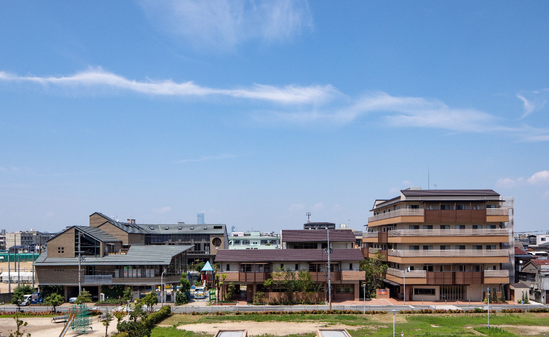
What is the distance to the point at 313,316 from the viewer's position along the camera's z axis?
5372 cm

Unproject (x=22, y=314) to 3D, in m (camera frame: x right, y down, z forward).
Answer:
(-32.61, 18.87, 56.41)

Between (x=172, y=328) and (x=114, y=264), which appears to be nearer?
(x=172, y=328)

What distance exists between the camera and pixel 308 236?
241 feet

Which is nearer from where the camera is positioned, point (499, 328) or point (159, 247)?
point (499, 328)

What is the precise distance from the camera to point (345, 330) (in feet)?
135

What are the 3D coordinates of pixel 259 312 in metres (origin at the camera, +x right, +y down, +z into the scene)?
(-1.91, 18.52, 56.09)

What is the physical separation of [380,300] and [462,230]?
16157 mm

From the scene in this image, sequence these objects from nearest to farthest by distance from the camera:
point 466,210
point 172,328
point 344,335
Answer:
point 344,335 → point 172,328 → point 466,210

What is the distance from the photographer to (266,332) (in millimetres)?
44969

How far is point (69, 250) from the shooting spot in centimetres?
7144

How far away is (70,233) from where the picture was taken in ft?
236

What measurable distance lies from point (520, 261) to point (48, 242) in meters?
77.4

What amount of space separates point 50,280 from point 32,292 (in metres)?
3.38

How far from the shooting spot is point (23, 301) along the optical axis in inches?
2547

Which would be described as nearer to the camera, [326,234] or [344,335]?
[344,335]

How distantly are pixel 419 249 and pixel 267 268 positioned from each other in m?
23.0

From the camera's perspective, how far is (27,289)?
6500cm

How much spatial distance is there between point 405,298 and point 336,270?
11.1m

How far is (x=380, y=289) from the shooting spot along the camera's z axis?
232 ft

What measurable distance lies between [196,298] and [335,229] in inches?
1018

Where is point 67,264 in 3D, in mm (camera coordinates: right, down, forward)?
(-32217, 15015, 68000)

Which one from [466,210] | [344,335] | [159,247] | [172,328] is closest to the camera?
[344,335]
